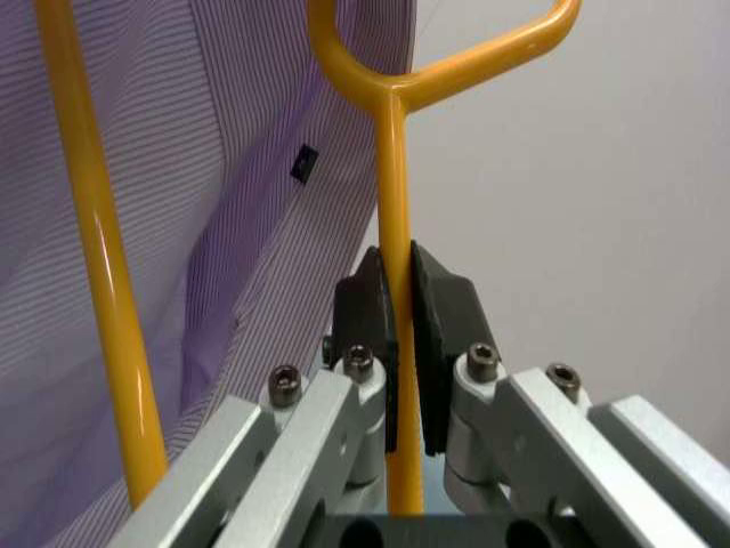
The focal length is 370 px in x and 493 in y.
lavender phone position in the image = Can't see any lavender phone.
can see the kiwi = N.
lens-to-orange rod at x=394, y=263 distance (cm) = 13
